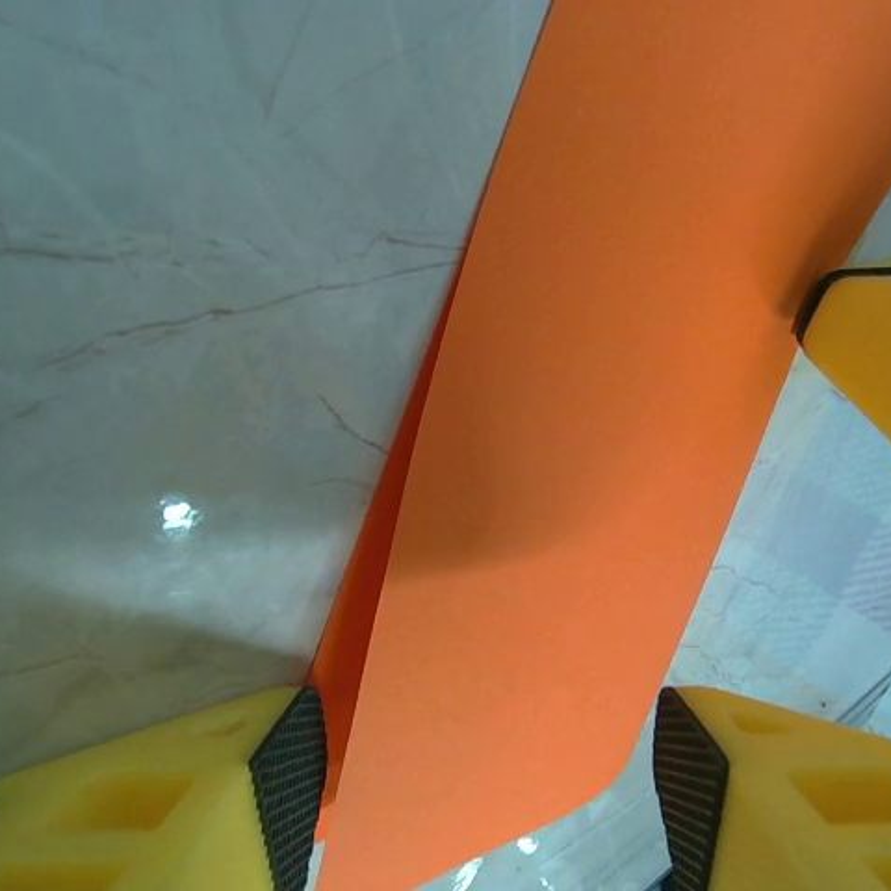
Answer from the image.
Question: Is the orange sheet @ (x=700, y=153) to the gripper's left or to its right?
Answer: right

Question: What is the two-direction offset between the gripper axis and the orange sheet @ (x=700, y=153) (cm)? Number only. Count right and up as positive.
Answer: (2.8, 6.5)

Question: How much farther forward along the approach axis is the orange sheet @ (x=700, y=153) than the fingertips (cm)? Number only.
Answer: 3.5

